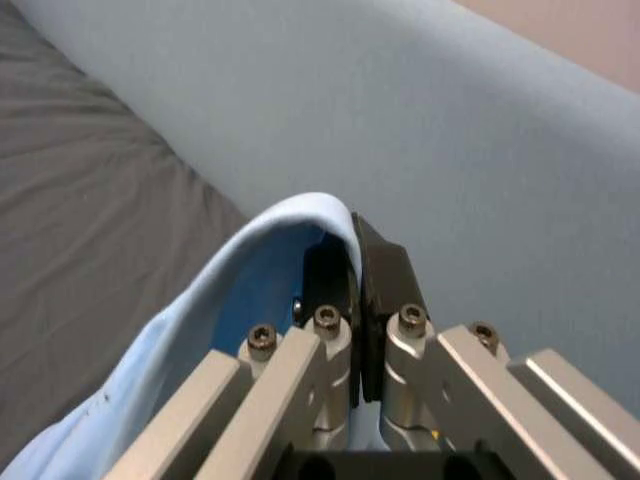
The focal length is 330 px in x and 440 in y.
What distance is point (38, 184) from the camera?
1.552 feet

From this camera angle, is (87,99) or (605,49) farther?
(87,99)

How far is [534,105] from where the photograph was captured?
40.1 centimetres

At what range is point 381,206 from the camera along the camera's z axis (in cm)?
52.2

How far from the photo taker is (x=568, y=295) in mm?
432

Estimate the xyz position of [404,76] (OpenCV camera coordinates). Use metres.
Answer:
(0.123, -0.175, 0.461)

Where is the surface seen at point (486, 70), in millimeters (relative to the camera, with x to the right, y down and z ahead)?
(217, -165, 417)

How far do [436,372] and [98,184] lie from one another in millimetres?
591

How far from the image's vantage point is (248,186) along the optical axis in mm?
638

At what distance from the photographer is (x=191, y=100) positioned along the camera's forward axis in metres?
0.65

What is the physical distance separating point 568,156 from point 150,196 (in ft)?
2.01

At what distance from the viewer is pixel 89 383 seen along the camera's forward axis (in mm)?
336

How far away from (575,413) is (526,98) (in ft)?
1.42

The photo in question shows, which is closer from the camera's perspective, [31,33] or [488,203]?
[488,203]

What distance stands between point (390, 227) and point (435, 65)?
0.19m

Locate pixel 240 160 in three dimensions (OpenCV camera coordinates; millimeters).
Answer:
(-151, -117, 632)

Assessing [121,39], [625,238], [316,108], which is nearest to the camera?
[625,238]

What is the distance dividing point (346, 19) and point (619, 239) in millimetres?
416

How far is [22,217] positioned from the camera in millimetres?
431

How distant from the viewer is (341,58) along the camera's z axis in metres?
0.49

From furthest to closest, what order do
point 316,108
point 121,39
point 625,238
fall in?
point 121,39 → point 316,108 → point 625,238

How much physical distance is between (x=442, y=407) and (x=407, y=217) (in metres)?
0.45
